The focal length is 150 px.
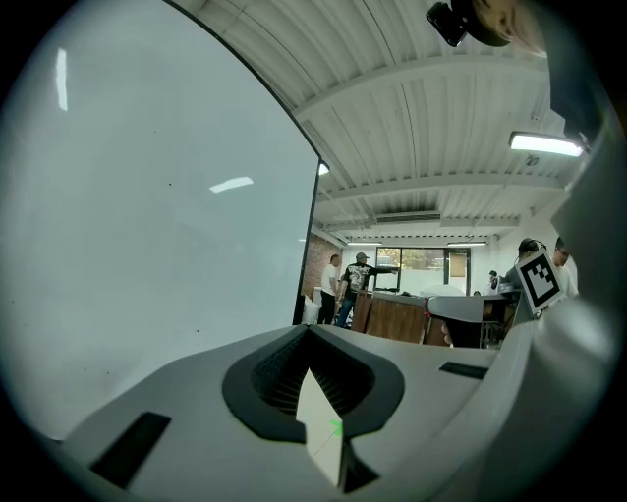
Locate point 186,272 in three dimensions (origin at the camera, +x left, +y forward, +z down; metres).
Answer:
(0.215, 0.205, 0.037)

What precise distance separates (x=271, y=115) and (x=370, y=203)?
3.235m

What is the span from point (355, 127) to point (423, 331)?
255.4cm

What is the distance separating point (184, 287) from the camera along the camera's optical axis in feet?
0.661

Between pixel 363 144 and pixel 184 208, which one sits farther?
pixel 363 144

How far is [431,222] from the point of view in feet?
8.835

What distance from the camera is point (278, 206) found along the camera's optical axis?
0.396 m

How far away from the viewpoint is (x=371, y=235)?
4935 millimetres

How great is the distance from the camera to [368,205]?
324.8 cm

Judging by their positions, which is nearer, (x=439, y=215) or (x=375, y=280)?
(x=439, y=215)

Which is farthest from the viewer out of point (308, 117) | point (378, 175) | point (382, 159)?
point (378, 175)

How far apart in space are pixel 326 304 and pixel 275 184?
296.0cm

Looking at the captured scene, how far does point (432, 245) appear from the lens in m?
4.275

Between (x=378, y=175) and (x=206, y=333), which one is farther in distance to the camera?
(x=378, y=175)

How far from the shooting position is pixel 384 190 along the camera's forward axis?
2.307 metres

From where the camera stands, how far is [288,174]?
1.381 ft

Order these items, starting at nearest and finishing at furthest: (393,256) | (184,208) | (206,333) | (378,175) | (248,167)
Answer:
(184,208) → (206,333) → (248,167) → (378,175) → (393,256)

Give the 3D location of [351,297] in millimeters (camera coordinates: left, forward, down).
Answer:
(-711, 2688, 871)

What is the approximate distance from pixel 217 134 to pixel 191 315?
35.3 centimetres

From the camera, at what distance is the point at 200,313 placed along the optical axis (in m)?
0.225

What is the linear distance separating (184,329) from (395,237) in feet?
18.084

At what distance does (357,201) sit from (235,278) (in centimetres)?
316.4

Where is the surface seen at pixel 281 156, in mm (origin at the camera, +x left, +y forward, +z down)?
(93, 387, -277)
